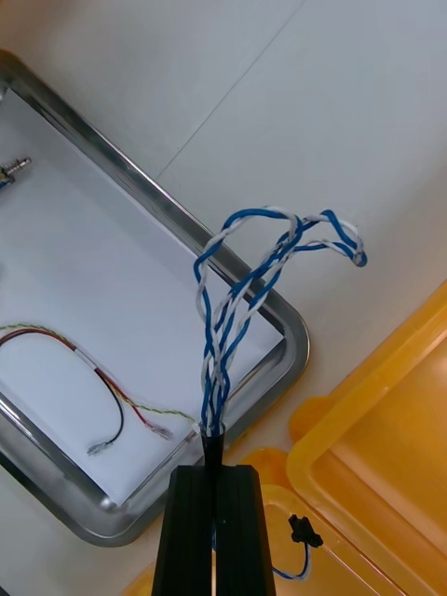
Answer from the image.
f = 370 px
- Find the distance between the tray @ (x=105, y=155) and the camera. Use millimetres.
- 270 mm
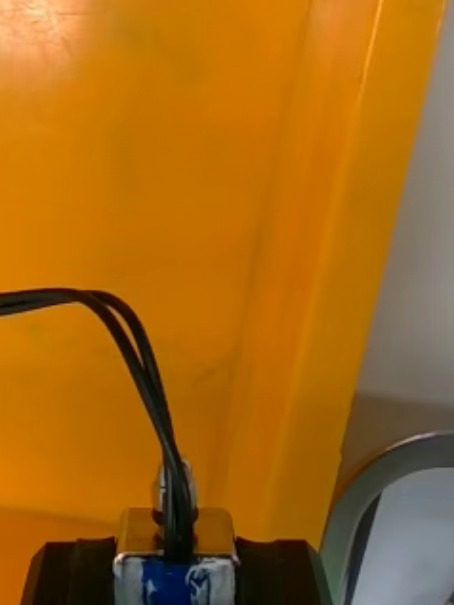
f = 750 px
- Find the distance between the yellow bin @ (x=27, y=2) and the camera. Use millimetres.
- 214 mm
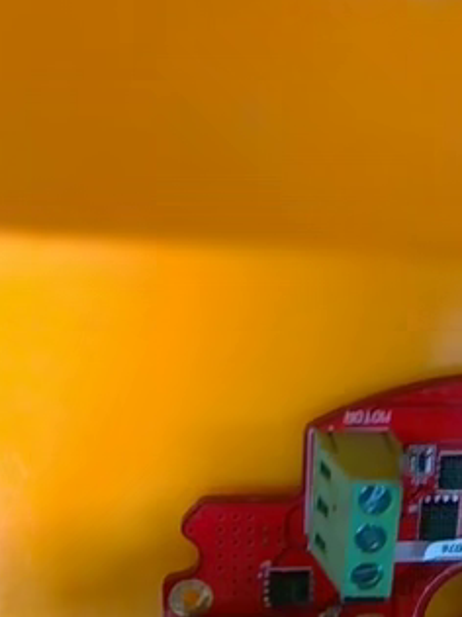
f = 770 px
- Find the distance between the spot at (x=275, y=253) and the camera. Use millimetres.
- 94 mm
